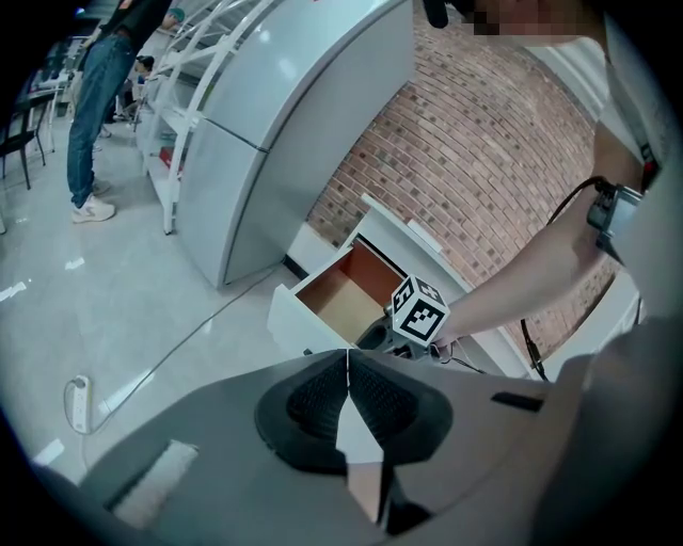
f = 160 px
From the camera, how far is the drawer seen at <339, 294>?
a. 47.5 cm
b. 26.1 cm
a
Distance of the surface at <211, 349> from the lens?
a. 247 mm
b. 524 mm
b
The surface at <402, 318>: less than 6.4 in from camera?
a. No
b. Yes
a
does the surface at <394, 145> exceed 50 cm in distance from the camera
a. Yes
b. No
a
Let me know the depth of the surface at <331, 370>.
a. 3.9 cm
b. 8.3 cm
b
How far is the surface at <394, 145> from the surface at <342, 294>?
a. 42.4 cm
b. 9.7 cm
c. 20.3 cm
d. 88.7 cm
d
